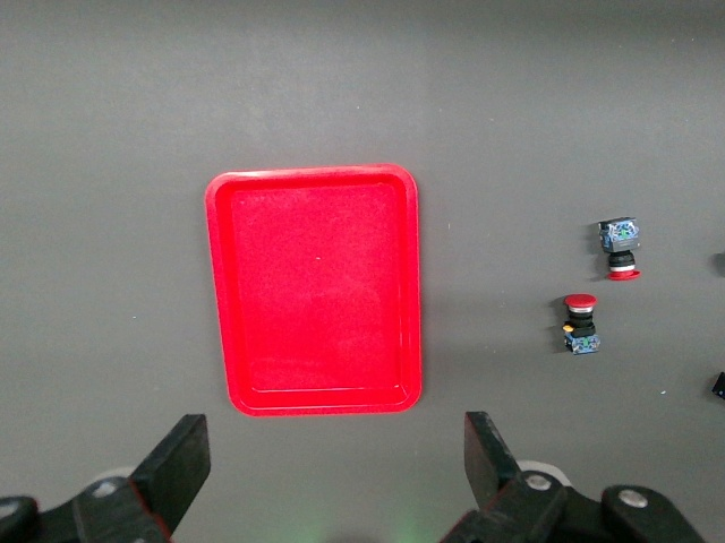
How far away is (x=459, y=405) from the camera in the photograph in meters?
0.635

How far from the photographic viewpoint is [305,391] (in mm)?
631

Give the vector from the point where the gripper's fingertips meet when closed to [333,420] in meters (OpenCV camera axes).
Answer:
(-0.037, 0.149, 0.478)

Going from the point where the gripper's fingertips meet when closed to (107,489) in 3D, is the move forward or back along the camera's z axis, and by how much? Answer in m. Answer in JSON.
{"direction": "back", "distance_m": 0.060}

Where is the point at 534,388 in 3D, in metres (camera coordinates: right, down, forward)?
(0.241, 0.161, 0.627)

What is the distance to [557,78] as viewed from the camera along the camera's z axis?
53.9 centimetres

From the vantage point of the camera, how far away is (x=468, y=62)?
0.536 m

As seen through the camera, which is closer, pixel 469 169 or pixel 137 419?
pixel 469 169

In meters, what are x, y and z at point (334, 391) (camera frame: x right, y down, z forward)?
(-0.045, 0.166, 0.629)

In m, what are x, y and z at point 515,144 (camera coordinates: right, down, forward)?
(0.191, -0.168, 0.556)

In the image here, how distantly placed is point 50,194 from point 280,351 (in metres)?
0.371

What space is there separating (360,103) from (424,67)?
0.292 feet

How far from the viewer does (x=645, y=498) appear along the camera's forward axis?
3.72 inches

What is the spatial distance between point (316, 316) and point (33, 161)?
42.3 cm

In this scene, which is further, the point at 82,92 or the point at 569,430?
the point at 569,430

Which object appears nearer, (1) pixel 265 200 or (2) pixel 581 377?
(1) pixel 265 200

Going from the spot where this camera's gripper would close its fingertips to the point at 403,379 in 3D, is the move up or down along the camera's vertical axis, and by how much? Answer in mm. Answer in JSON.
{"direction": "down", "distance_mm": 83}

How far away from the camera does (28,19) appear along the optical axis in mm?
535

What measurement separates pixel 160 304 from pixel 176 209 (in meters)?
0.136

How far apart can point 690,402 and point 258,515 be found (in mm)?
666

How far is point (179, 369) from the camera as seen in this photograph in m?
0.630

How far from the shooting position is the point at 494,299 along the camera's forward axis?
1.968 ft

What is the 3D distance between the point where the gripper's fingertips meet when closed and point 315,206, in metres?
0.442

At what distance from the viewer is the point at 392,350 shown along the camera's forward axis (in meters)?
0.615

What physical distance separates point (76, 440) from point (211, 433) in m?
0.208
